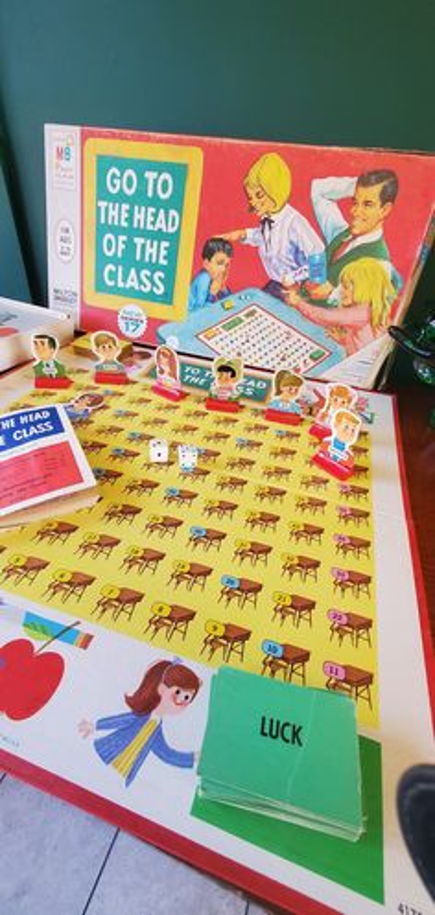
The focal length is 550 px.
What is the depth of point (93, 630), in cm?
34.3
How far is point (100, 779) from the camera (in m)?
0.291
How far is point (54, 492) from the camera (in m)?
0.412
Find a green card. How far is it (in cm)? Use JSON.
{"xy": [282, 752], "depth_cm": 28.5}
